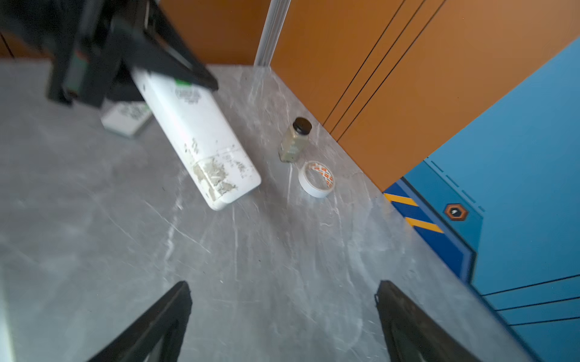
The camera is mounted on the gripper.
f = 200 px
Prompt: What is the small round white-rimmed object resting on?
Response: It is resting on the grey surface.

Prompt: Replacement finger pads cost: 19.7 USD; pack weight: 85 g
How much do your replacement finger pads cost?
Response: Your replacement finger pads cost 19.7 USD.

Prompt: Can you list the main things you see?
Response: White box, small bottle, round white-rimmed object, black gripper, grey surface, orange panels, blue panels

Prompt: What's the z-distance of the spot at pixel [244, 91] from the camera? Measure in mm.
Response: 607

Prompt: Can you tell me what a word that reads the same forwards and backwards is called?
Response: A palindrome

Prompt: Please tell me the depth of the point located at [201, 141] as seen from the camera. Measure in mm.
Response: 150

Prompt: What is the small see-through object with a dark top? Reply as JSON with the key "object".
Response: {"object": "bottle"}

